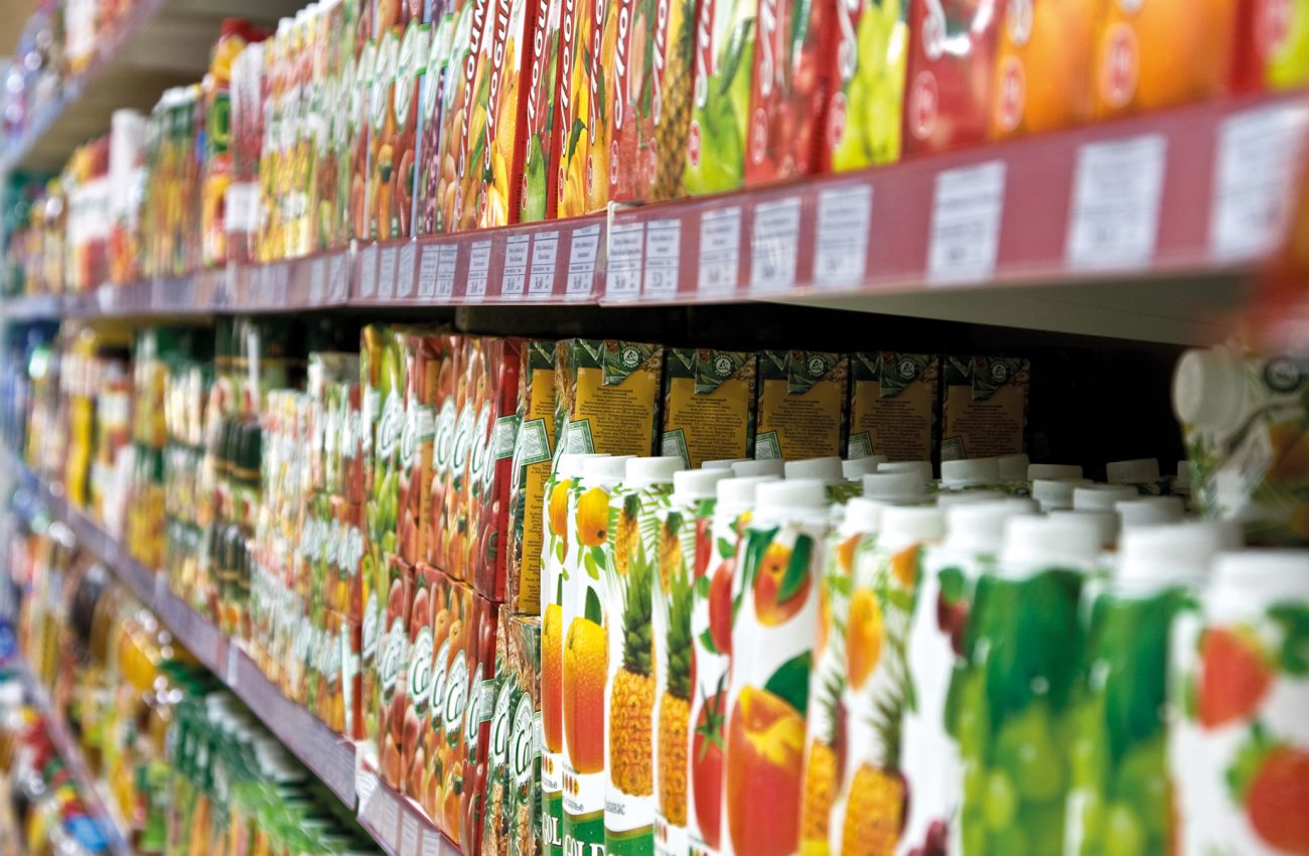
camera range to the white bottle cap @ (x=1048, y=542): 947 millimetres
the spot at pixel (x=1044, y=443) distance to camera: 1521 millimetres
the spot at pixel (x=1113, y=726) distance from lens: 897 millimetres
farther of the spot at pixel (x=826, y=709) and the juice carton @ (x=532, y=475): the juice carton @ (x=532, y=475)
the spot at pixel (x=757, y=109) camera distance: 1137 millimetres
